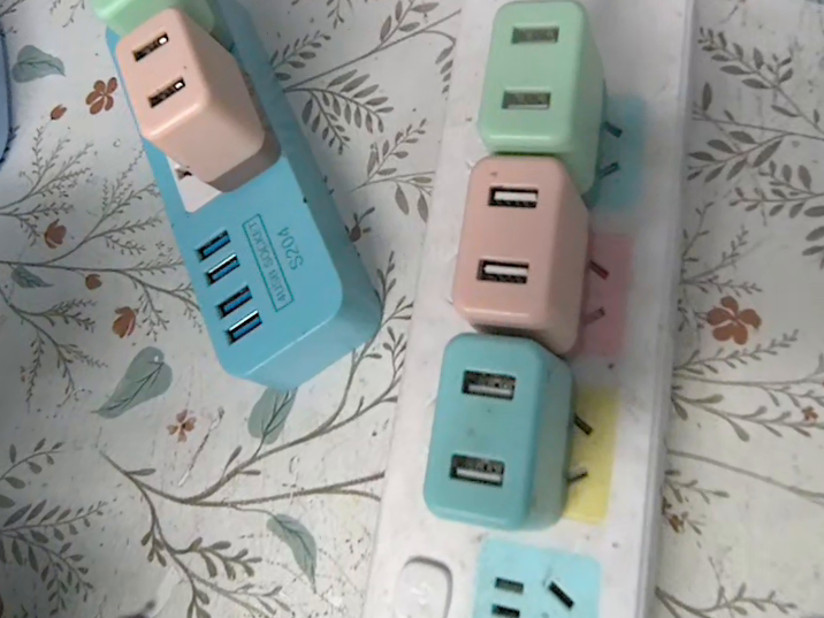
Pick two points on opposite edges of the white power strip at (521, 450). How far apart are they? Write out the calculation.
True span: about 7.8 cm
Opposite edges: (393, 438), (663, 464)
Apparent span = sqrt((663 - 393)^2 + (464 - 438)^2) = 271 px
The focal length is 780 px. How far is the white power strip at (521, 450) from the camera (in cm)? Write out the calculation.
Distance from the camera = focal length * true span / apparent span = 780 * 7.8 / 271 = 22.5 cm
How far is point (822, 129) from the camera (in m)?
0.251
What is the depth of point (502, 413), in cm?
17.7
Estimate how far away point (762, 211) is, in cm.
24.9
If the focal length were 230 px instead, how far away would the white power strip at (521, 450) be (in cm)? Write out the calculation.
Distance from the camera = focal length * true span / apparent span = 230 * 7.8 / 271 = 6.6 cm
